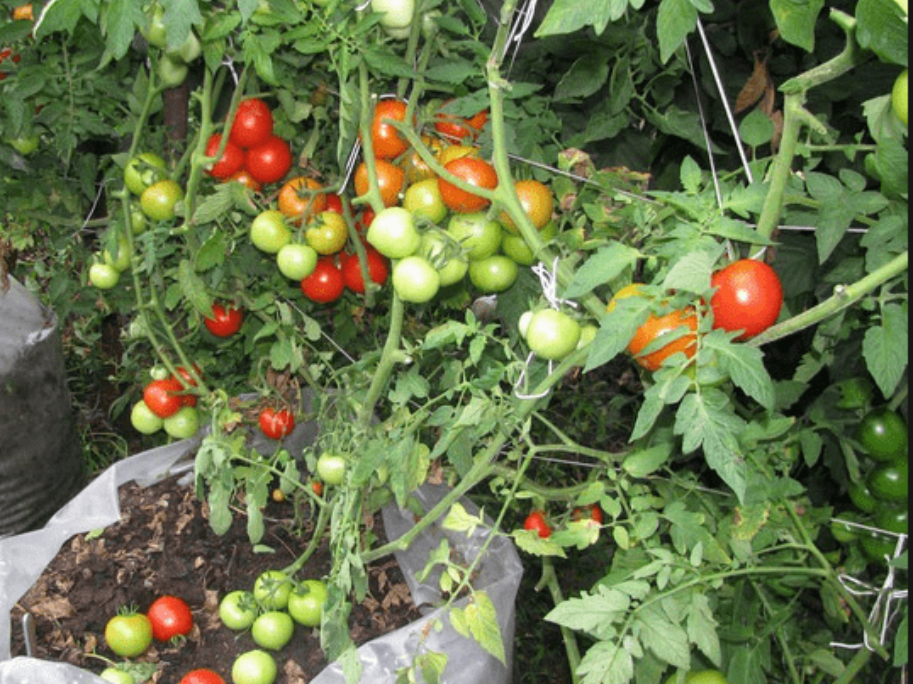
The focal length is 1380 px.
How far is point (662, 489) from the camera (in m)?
1.32
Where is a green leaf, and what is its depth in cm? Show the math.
Location: (713, 435)
Opposite edges: (691, 394), (744, 494)
Size in pixels = √((744 - 691)² + (494 - 394)²) = 113 px
Actual size ≈ 8.0 cm
Distance = focal length × actual size / size in pixels = 1380 × 8.0 / 113 = 97.7 cm
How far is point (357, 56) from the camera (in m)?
1.25
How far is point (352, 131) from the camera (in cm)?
131.3
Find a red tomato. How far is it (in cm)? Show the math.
Location: (745, 297)
Opposite edges: (737, 336), (754, 260)
Size in pixels = √((754 - 737)² + (336 - 260)²) = 78 px
Actual size ≈ 5.8 cm
Distance = focal length × actual size / size in pixels = 1380 × 5.8 / 78 = 102.6 cm
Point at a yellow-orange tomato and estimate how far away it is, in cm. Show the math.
Location: (662, 330)
Opposite edges: (632, 353), (696, 321)
Size in pixels = √((696 - 632)² + (353 - 321)²) = 72 px
Actual size ≈ 5.4 cm
Distance = focal length × actual size / size in pixels = 1380 × 5.4 / 72 = 103.5 cm
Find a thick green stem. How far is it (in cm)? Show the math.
Location: (835, 301)
Opposite edges: (754, 345), (908, 260)
Size in pixels = √((908 - 754)² + (345 - 260)²) = 176 px
Actual size ≈ 12.8 cm
Distance = focal length × actual size / size in pixels = 1380 × 12.8 / 176 = 100.4 cm
